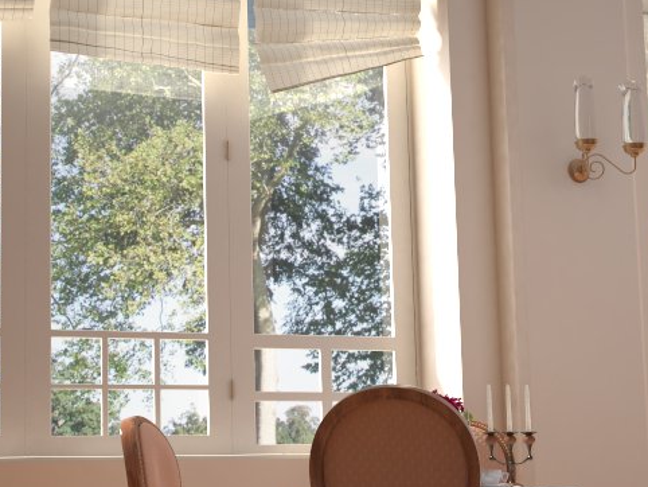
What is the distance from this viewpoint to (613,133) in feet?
16.8

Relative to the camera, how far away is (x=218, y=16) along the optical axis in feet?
16.0

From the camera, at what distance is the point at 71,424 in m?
4.52

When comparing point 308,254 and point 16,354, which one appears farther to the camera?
point 308,254

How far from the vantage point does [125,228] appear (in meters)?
4.76

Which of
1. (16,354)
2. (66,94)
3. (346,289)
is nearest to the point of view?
(16,354)

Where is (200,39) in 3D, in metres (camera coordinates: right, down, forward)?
(-0.50, -0.81, 4.83)

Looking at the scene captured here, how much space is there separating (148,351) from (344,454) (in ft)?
6.99

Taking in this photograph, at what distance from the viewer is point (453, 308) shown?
16.1 feet

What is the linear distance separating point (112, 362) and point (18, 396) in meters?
0.39

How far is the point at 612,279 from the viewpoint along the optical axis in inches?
196

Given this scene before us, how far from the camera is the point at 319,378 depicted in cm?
496

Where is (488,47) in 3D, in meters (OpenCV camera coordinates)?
(0.68, -0.81, 5.13)

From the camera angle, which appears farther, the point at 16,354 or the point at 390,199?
the point at 390,199

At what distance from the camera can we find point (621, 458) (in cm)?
484

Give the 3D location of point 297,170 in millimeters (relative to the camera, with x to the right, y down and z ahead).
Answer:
(-114, -307, 5098)

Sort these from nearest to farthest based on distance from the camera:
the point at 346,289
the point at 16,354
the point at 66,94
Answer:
the point at 16,354, the point at 66,94, the point at 346,289

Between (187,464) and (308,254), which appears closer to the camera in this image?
(187,464)

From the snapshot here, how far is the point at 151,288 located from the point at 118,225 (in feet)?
0.93

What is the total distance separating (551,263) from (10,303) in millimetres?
2155

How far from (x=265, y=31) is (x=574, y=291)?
1.63m

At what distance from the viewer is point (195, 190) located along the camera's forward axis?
4905mm

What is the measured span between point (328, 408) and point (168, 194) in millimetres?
1101
